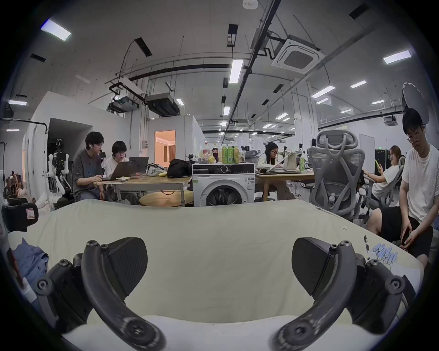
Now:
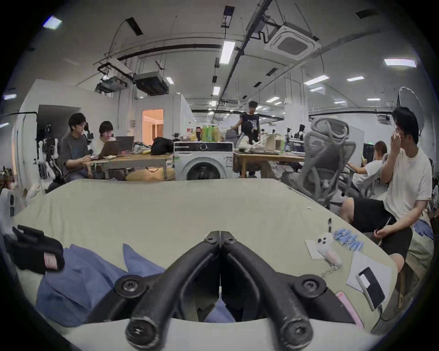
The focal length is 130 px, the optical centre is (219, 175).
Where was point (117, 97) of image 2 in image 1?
[129, 118]
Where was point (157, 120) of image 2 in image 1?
[169, 142]
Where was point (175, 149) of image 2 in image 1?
[193, 172]
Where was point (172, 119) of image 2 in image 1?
[184, 140]
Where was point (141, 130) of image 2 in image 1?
[153, 151]
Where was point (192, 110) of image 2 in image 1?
[203, 131]
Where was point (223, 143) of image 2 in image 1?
[244, 165]
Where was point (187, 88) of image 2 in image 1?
[198, 109]
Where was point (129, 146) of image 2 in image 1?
[144, 167]
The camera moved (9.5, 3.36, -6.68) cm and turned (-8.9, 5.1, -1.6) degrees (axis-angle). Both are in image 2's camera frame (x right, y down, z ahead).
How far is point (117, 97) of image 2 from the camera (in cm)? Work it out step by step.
In image 1: (129, 118)
Lens distortion: too large to triangulate
Depth by eye ≈ 399.9 cm
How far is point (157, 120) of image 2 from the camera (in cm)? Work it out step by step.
In image 1: (169, 142)
Lens distortion: too large to triangulate
Depth by eye ≈ 566.4 cm
